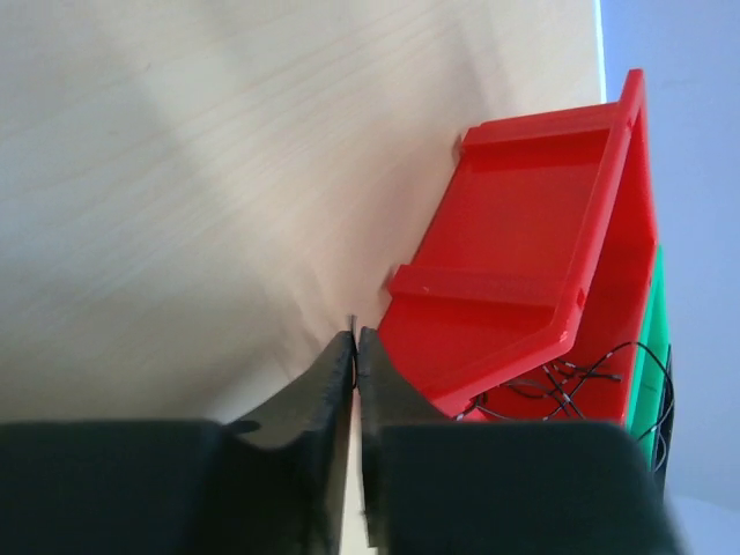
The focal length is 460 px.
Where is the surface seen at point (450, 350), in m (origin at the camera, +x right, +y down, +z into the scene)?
(0.028, 0.025, 0.166)

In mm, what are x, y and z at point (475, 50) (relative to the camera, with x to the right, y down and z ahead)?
(57, -127, 251)

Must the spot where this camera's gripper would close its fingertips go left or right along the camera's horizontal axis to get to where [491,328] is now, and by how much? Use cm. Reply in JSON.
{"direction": "right", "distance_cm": 4.8}

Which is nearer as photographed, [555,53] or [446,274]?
[446,274]

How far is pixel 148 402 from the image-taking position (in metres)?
0.12

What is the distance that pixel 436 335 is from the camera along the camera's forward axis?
0.569ft

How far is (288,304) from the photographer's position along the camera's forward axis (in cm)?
15.6

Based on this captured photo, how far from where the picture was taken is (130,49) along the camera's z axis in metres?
0.11

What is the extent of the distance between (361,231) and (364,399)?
10.5cm

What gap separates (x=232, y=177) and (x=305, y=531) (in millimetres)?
103

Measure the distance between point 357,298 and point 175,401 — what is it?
0.08m

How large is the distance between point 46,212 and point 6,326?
26 mm

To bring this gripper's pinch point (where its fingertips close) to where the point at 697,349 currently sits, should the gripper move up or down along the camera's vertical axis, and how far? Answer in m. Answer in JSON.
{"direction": "down", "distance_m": 0.072}

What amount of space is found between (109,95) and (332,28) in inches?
3.47

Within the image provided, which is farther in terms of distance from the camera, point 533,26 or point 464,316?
point 533,26

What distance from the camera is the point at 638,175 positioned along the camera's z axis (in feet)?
0.78

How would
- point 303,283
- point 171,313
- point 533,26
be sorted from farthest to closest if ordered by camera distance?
point 533,26
point 303,283
point 171,313

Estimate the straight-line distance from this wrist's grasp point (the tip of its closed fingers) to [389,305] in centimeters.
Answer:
5.3

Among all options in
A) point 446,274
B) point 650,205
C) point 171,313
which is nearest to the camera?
point 171,313

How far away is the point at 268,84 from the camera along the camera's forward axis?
144 millimetres

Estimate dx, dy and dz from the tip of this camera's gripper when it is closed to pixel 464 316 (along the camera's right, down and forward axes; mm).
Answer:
(40, -6, 22)

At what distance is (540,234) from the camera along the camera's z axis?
0.18 meters

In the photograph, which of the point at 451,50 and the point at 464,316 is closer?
the point at 464,316

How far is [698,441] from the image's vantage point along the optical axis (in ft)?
2.24

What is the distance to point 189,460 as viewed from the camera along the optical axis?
0.106 feet

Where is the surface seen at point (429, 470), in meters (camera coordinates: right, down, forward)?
(0.004, 0.013, 0.032)

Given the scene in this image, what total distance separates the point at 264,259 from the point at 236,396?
0.143 feet
